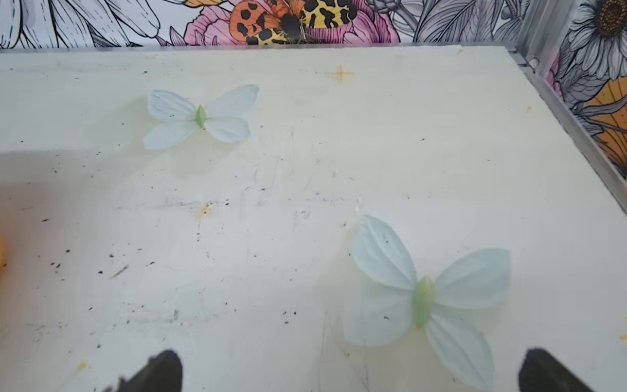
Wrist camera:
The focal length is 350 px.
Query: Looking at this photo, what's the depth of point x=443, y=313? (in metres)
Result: 0.201 metres
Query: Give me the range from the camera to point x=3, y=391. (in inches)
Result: 7.7 inches
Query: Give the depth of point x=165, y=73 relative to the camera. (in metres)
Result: 0.366 metres
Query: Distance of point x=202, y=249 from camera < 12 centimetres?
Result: no
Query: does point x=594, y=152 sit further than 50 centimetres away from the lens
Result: no
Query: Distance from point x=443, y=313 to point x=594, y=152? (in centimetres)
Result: 20.6 centimetres
